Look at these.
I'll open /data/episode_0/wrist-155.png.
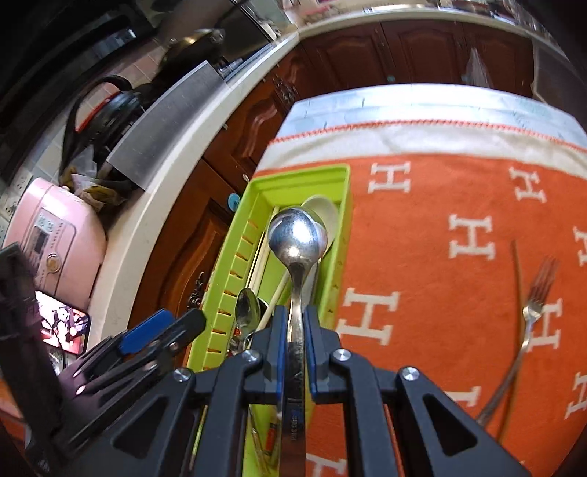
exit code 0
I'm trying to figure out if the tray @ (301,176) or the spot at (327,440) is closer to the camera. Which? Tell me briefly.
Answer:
the spot at (327,440)
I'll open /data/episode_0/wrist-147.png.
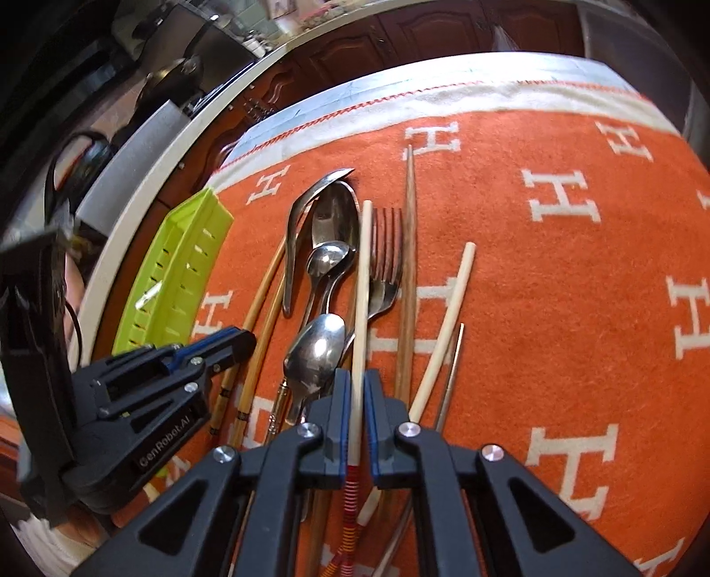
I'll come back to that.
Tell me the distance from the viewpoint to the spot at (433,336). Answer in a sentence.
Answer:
I'd say 12.6 cm.
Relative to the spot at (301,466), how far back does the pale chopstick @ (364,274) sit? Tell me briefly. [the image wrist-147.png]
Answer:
Around 7.6 cm, I think.
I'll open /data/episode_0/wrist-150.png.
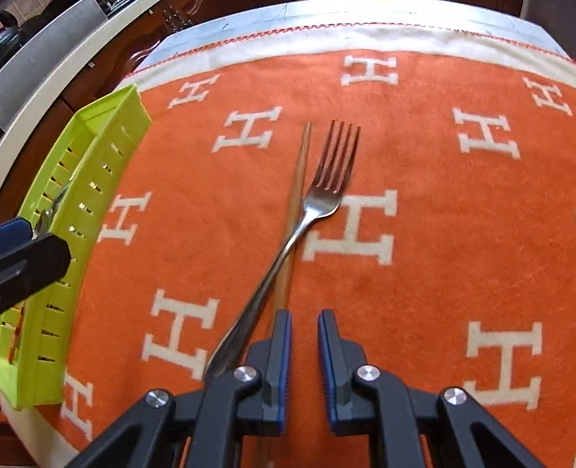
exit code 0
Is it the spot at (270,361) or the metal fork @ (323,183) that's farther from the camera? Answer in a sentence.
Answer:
It's the metal fork @ (323,183).
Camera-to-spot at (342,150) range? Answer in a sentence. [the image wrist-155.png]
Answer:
I'd say 26.9 cm.
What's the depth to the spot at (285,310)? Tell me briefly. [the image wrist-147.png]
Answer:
Around 16.9 cm.
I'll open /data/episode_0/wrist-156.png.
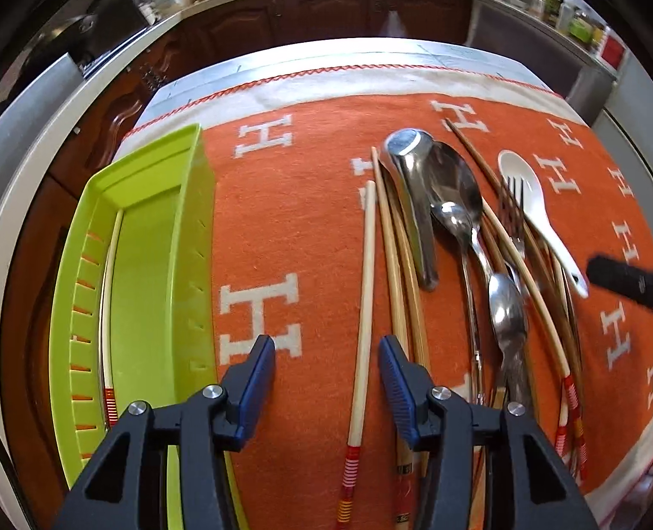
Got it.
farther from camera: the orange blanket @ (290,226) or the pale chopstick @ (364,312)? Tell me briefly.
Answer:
The orange blanket.
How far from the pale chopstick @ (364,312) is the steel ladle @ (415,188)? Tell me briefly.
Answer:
Straight line: 7.4 cm.
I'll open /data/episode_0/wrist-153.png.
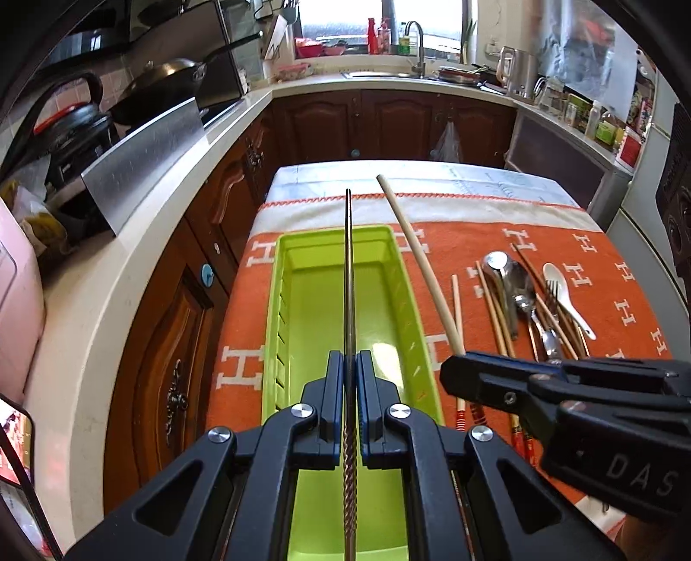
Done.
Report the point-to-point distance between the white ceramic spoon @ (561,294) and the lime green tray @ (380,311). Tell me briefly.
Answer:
Close to 23.4 cm.
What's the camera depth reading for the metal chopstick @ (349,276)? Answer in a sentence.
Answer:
It's roughly 15.1 cm from the lens.
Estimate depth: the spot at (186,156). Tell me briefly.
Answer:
34.4 cm from the camera.
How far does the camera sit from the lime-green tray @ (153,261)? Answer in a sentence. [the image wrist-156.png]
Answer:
It's roughly 15.5 cm from the lens.
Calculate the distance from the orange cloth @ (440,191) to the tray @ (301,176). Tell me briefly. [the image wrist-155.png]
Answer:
Roughly 14.7 cm in a straight line.
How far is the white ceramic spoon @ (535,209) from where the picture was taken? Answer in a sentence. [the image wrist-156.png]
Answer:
I'd estimate 13.8 cm.
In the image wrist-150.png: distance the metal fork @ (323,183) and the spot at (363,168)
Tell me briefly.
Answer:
Roughly 2.6 cm in a straight line.
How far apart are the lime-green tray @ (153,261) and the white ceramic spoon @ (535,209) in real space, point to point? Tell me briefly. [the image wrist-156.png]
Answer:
roughly 26.8 cm
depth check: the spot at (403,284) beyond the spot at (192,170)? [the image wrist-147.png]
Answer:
No
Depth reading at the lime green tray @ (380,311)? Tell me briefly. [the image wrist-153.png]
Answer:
Depth: 25.7 cm.
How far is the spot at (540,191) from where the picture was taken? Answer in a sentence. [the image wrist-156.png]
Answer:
Its depth is about 14.3 cm.
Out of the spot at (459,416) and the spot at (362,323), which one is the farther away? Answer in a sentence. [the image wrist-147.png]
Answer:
The spot at (362,323) is deeper.
